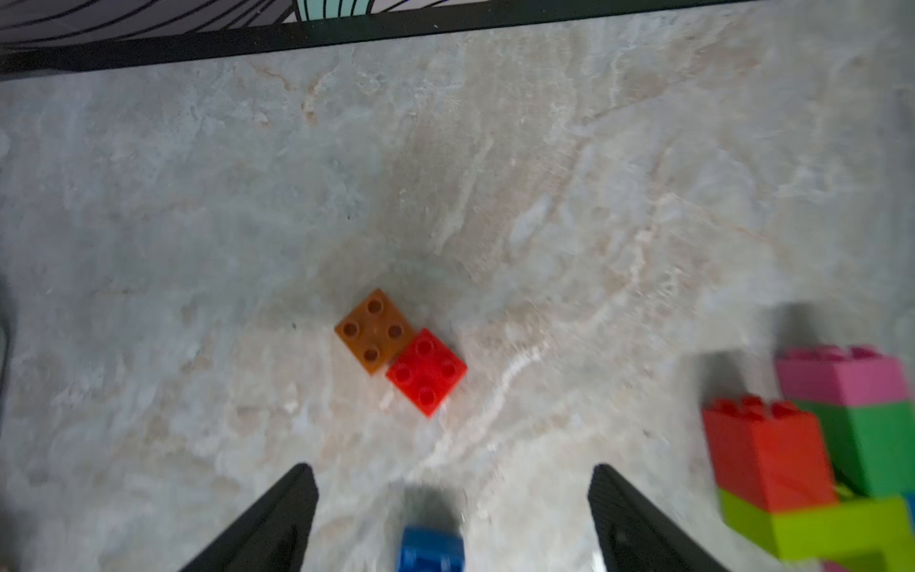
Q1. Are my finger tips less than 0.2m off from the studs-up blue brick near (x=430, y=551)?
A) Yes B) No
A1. A

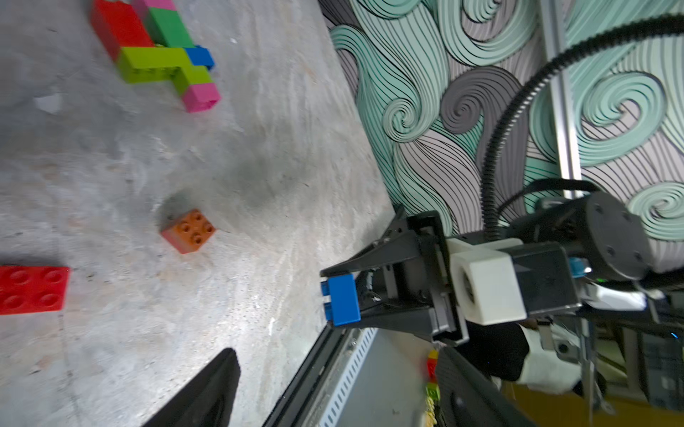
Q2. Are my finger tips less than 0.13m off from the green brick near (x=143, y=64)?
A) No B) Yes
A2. A

